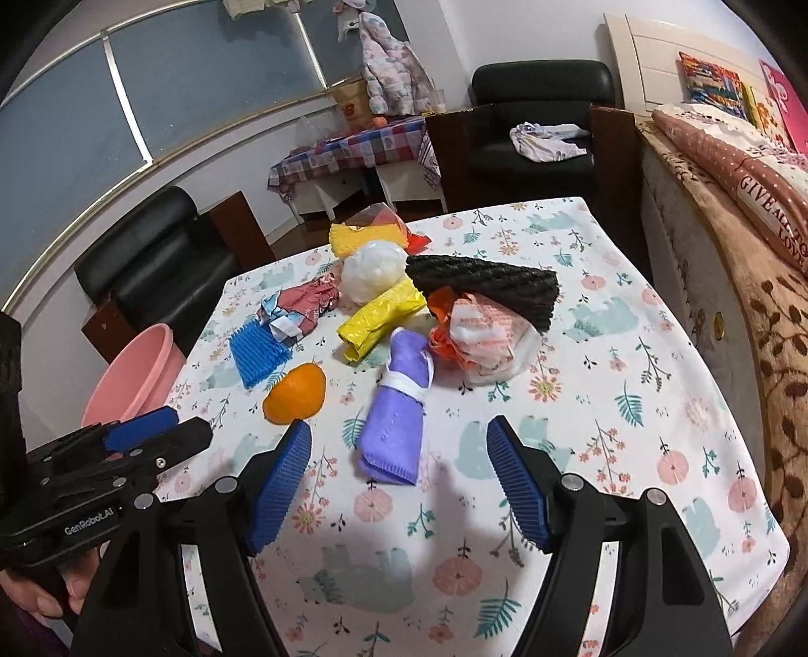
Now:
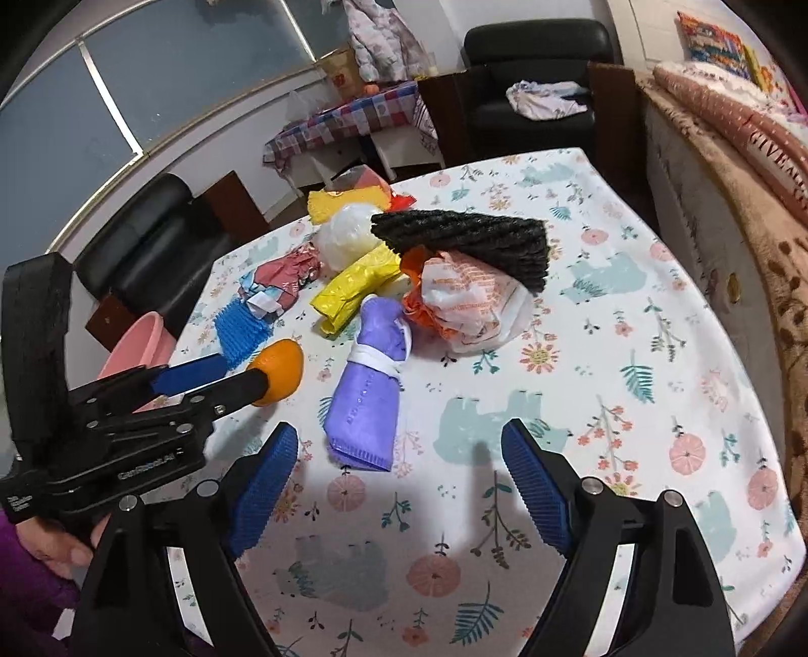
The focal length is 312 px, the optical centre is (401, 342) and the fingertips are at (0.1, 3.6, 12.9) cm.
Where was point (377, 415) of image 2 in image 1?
[408, 435]
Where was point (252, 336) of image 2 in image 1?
[271, 358]
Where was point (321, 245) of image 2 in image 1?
[346, 278]
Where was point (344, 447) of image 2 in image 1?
[378, 462]
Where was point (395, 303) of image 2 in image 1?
[420, 337]
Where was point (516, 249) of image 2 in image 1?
[533, 296]
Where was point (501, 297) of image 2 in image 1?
[515, 335]
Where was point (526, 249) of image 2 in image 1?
[541, 296]
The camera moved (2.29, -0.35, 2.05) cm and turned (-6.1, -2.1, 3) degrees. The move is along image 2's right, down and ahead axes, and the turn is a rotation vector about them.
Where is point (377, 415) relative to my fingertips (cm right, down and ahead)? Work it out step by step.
Match in image 1: (408, 435)
Lens distortion: small
With the camera's turn undone = (408, 435) rotated by (6.1, 2.1, -3) degrees = (423, 399)
Parallax in x = 423 - 377 = 46 px
Pixels from centre = 423 - 401 = 22 px
Depth = (focal length * move right - pixels from centre * move ahead) / parallax = (312 * 2.29 - 22 * 2.05) / 46 = (714.48 - 45.1) / 46 = 669.38 / 46 = 14.6 cm
Right of the camera = (x - centre x) * depth / focal length = (377 - 401) * 14.6 / 312 = -1.1 cm
Down from the camera = (y - centre y) * depth / focal length = (415 - 342) * 14.6 / 312 = 3.4 cm
From the fingertips = (right, down, depth) - fingertips = (-1.1, 3.4, 14.6) - (0.1, 3.6, 12.9) = (-1.2, -0.2, 1.7) cm
If I closed now, would that point be between the fingertips? no
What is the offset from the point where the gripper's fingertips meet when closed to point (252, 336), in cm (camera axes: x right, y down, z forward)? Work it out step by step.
Match in image 1: (271, 358)
Lens distortion: too large to triangulate
Depth ≈ 25.5 cm
Right of the camera ≈ -13.3 cm
Down from the camera ≈ -0.6 cm
From the fingertips = (right, down, depth) - fingertips = (-13.3, -0.6, 25.5) - (0.1, 3.6, 12.9) = (-13.4, -4.2, 12.6) cm
If I closed now, would that point be between the fingertips? no
